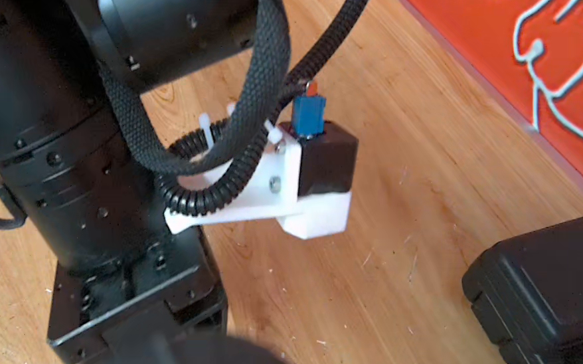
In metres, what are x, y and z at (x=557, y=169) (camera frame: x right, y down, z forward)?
(0.253, -0.012, 0.490)

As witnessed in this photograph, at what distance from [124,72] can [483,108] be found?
0.475m

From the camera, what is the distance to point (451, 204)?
0.446 meters

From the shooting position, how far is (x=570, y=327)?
0.322 meters

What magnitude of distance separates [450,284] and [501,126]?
0.641ft

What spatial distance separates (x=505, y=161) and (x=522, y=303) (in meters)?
0.186

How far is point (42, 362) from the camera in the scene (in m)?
0.307

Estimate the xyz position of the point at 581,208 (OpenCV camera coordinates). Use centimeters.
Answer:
(26.1, 2.2, 46.8)

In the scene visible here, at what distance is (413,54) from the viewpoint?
56.3 centimetres

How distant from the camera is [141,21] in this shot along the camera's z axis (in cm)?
11.4

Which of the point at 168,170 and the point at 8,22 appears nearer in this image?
the point at 8,22

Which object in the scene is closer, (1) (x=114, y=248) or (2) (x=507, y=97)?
(1) (x=114, y=248)

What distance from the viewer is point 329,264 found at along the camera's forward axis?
1.282ft

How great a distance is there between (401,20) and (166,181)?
51.0 cm

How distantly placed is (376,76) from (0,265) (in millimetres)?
426

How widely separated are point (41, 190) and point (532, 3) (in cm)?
52.2

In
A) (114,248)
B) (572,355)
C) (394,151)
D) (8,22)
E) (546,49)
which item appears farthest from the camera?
(546,49)

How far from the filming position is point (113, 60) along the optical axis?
11.9cm

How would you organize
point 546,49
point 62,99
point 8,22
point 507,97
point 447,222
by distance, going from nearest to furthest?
point 8,22 → point 62,99 → point 447,222 → point 546,49 → point 507,97

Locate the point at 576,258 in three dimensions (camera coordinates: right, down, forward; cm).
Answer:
(19.3, 4.9, 35.2)

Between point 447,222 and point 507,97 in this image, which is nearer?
point 447,222

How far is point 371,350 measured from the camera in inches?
14.02

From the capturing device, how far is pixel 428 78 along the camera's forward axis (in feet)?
1.778
